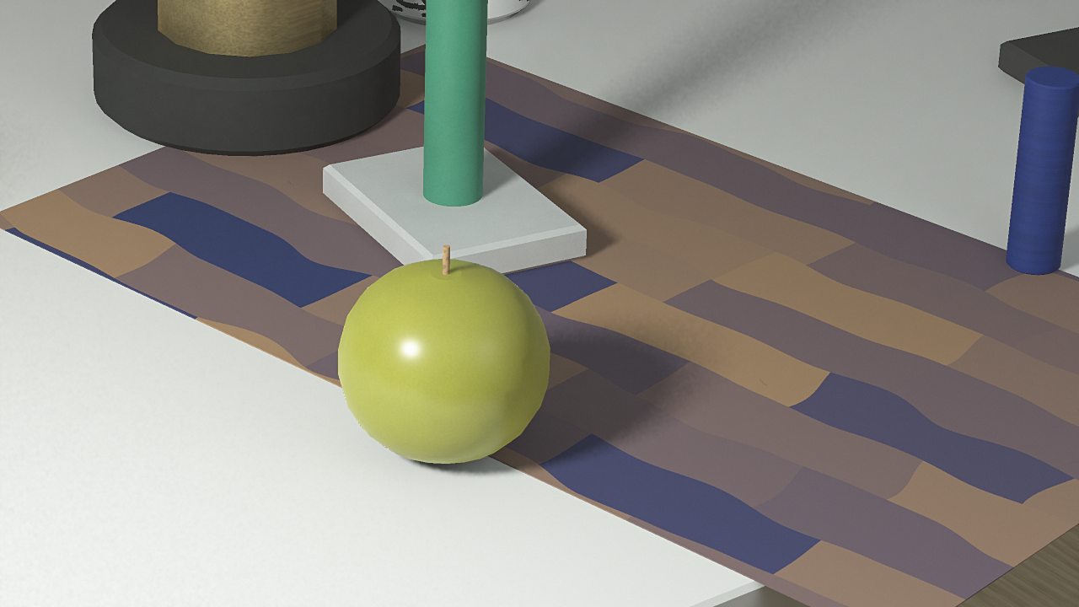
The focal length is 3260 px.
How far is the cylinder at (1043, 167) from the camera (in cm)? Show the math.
Actual size ≈ 8.3 cm
Edge pixels: (1032, 274), (1055, 66)
Size in pixels = √((1055 − 1032)² + (274 − 66)²) = 209 px
Depth = focal length × actual size ÷ size in pixels = 3260 × 8.3 ÷ 209 = 129.5 cm
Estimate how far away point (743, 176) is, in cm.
135.0
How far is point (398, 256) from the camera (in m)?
1.265
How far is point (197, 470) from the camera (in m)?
1.121
